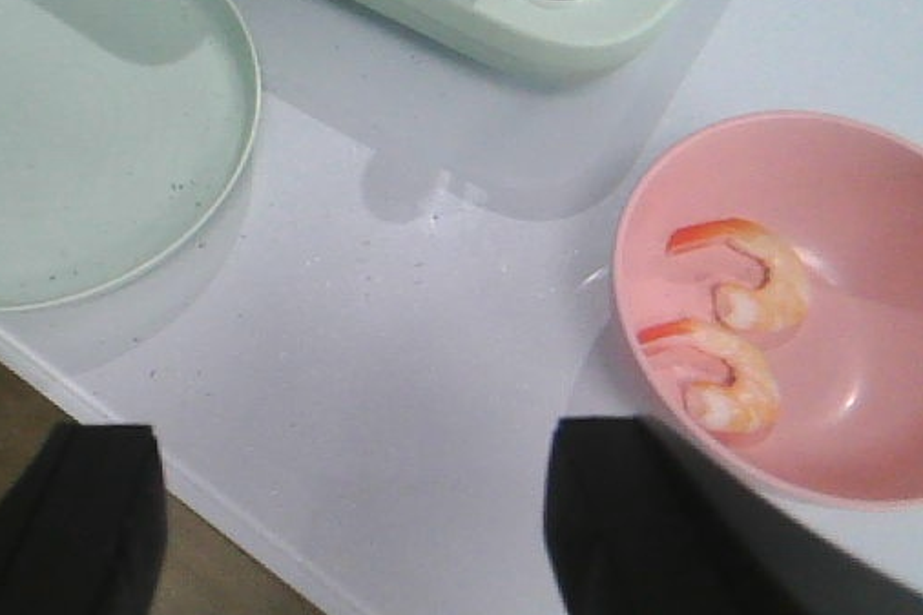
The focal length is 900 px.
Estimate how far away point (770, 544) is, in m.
0.082
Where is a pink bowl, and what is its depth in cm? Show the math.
Position in the image: (834, 183)
Edges: (768, 114), (768, 488)
Apparent size = 488 - 114 = 374 px
Real size ≈ 12.8 cm
Distance from the camera = focal length * real size / apparent size = 900 * 12.8 / 374 = 30.8 cm
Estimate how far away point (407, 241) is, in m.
0.365
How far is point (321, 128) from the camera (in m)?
0.388
